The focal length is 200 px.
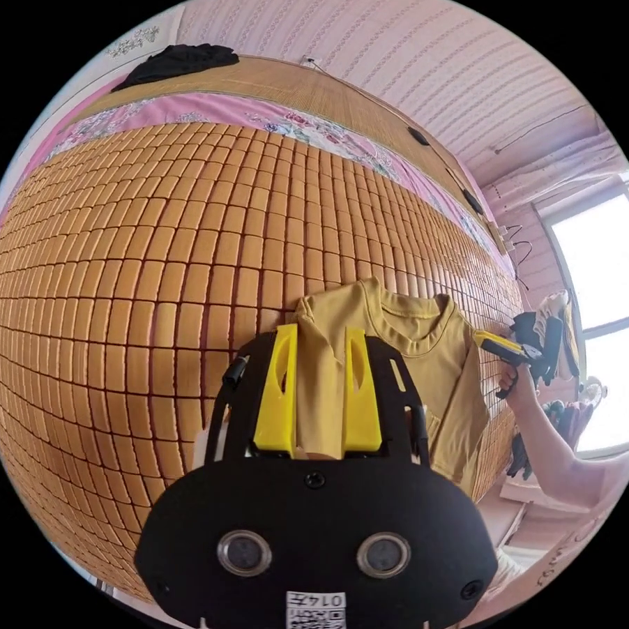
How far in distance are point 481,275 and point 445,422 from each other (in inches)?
18.82

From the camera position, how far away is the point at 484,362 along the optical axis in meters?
0.361

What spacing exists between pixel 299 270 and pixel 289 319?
0.056m

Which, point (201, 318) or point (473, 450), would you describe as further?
point (473, 450)

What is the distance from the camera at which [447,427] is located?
0.836 feet

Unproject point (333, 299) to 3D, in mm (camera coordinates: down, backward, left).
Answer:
(-17, -219, -21)

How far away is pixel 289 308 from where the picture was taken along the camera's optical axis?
0.197 m

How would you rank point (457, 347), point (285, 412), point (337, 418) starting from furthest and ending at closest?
point (457, 347) > point (337, 418) > point (285, 412)

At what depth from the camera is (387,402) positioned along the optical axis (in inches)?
2.81

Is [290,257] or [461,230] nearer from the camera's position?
[290,257]

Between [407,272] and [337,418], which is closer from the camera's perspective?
[337,418]

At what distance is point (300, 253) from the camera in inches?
8.59

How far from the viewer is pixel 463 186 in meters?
0.697

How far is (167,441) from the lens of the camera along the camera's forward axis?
0.119 meters

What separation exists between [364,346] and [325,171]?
0.310 metres

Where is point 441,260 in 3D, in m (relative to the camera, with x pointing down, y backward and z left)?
(-0.119, -0.357, -0.269)

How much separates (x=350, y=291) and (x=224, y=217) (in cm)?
16.8

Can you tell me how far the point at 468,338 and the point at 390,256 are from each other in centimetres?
25.3

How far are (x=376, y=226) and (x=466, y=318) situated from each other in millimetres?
285

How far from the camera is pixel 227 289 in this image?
176 mm

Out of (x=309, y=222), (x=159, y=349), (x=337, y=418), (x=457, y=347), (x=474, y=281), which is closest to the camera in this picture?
(x=159, y=349)

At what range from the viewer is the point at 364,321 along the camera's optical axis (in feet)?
0.748

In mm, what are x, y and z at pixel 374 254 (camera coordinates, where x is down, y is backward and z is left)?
(-86, -268, -85)
